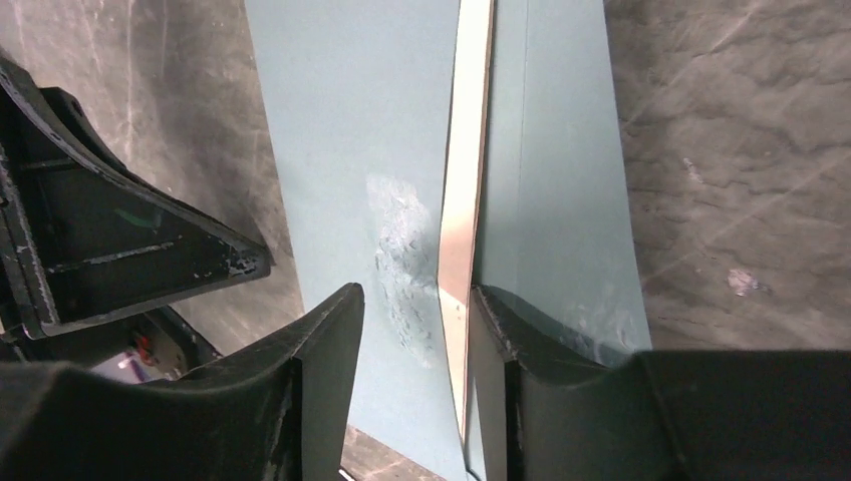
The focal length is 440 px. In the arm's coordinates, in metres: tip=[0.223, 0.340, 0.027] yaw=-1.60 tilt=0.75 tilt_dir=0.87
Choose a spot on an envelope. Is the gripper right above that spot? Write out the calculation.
Envelope: at (340, 150)
Going straight down, the gripper lands at: (437, 279)
Gap right in the picture ≈ -0.044 m
Gap up in the picture ≈ 0.041 m
Picture right, in the arm's axes = (cos(yaw), sin(yaw)) = (cos(-1.60), sin(-1.60)) = (-0.029, -1.000)
Picture up, in the arm's axes = (-sin(yaw), cos(yaw)) = (1.000, -0.029)
Move = gap right · picture right + gap up · picture up = -0.044 · (-0.029, -1.000) + 0.041 · (1.000, -0.029) = (0.042, 0.043) m
Goal = tip + move = (0.223, 0.340) + (0.042, 0.043) = (0.265, 0.383) m
Length of the move = √(0.042² + 0.043²) = 0.060 m
Lined up (within 0.02 m)? 0.060 ≥ 0.02, so no
